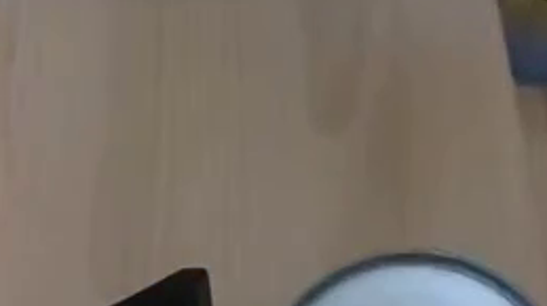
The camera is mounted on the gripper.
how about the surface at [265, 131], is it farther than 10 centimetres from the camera Yes
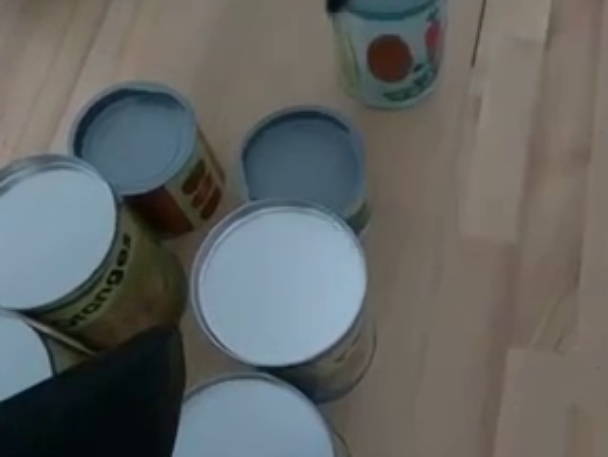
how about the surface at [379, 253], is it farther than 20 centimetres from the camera Yes
